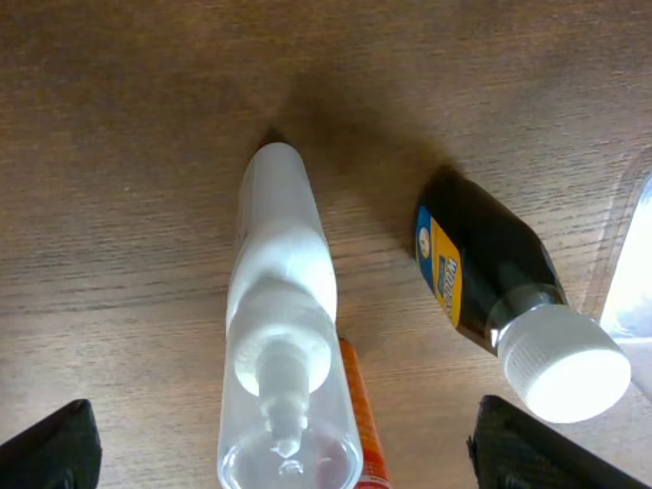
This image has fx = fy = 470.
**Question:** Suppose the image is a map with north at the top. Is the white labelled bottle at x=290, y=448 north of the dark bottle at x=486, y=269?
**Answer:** No

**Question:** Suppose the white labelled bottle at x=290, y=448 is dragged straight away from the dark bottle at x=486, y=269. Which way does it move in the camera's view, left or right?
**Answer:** Left

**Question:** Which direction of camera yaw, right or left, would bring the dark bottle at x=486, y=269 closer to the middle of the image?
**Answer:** Right

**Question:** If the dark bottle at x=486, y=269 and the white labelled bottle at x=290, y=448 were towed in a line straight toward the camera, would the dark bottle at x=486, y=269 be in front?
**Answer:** No

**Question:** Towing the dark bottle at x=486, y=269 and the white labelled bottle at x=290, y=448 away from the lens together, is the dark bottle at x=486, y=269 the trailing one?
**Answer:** No

